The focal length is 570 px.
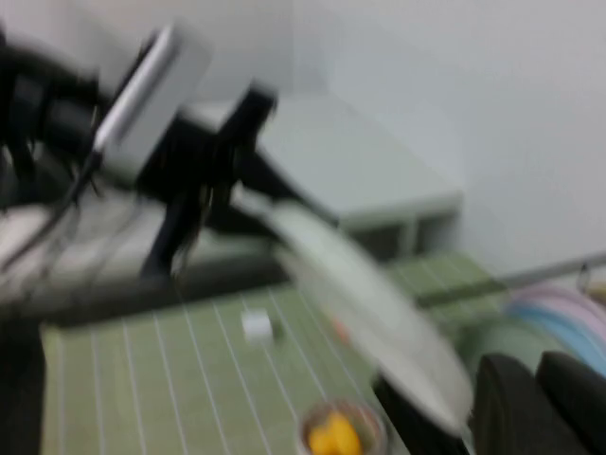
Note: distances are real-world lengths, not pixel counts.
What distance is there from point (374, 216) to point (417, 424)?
0.43 metres

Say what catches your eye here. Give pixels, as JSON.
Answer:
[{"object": "plate", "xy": [360, 295]}]

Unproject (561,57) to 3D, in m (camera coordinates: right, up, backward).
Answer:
(0.306, 0.215, -0.683)

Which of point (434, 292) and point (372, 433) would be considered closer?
point (372, 433)

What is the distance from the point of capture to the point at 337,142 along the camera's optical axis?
114.5 cm

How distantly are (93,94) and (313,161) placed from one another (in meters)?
0.77

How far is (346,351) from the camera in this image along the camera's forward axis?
687mm

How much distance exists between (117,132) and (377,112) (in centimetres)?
91.6

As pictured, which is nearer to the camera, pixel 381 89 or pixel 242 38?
pixel 381 89

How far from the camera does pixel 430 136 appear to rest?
1.00 m

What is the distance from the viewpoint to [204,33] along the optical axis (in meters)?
1.32

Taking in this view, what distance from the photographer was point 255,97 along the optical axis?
1.101 feet

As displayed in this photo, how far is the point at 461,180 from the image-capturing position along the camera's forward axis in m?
0.94

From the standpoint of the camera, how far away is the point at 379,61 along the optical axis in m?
1.10

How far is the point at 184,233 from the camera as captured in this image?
1.129 feet

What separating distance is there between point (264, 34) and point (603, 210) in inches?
37.70

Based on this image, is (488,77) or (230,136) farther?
(488,77)

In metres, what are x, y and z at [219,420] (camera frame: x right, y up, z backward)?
(-0.086, -0.190, -0.606)
